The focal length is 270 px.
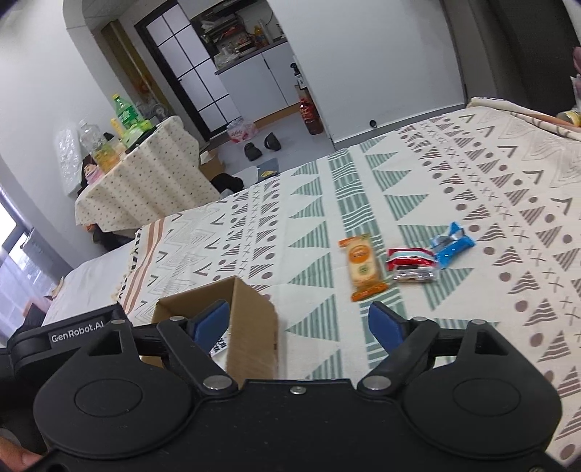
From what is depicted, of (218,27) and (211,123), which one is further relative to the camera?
(211,123)

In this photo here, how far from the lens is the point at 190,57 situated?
2.49m

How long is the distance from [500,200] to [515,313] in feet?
0.63

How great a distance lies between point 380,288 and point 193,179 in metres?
0.87

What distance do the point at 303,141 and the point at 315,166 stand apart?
1408 millimetres

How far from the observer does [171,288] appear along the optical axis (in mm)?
545

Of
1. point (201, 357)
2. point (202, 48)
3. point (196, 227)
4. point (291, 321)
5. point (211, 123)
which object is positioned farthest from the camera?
point (211, 123)

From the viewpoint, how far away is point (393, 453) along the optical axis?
0.114 ft

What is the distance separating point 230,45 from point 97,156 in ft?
7.91

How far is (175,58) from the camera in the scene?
2477 millimetres

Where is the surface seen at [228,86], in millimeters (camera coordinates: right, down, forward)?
(-695, -1532, 2370)

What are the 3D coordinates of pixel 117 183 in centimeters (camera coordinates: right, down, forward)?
(-62.3, -19.0, 77.1)

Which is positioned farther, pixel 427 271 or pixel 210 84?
pixel 210 84

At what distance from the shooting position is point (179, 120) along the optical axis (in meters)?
1.04

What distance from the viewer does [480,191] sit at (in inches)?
14.27

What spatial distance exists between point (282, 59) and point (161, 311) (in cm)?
259.6

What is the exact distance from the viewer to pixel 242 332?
0.867 feet

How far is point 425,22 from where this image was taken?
1.02 m

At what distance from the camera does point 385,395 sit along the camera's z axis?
0.168 ft

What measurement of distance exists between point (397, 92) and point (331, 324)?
4.921ft

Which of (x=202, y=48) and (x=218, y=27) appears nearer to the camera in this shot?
(x=218, y=27)

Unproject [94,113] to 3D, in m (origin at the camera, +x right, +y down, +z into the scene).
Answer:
(-1.364, -0.837, 1.286)

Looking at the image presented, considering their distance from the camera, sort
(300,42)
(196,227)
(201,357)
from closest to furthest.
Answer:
(201,357) → (196,227) → (300,42)
